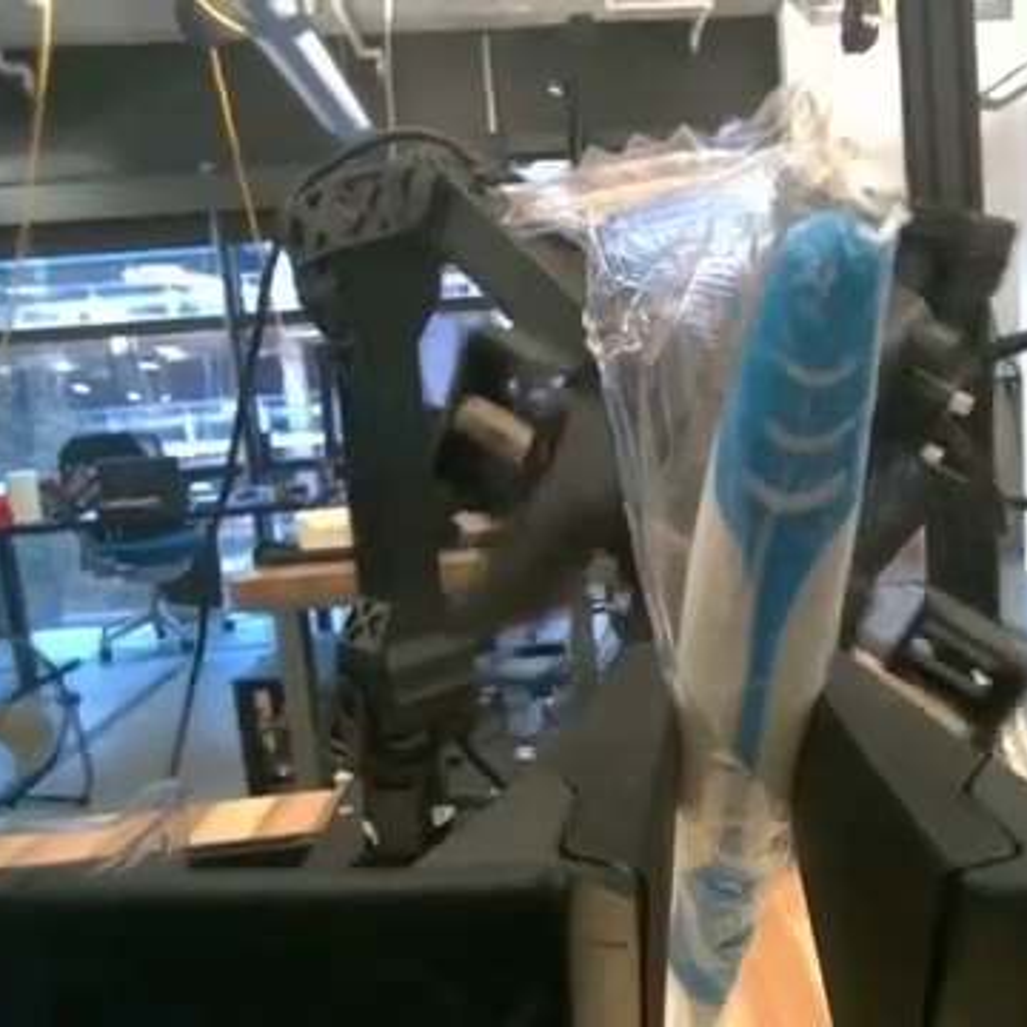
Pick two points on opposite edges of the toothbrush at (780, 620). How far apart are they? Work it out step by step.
Actual size ≈ 1.4 cm
Edges: (681, 603), (836, 630)
Size in the image = √((836 - 681)² + (630 - 603)²) = 157 px
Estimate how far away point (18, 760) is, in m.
2.788
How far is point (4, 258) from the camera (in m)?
4.080
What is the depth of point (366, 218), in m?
0.471
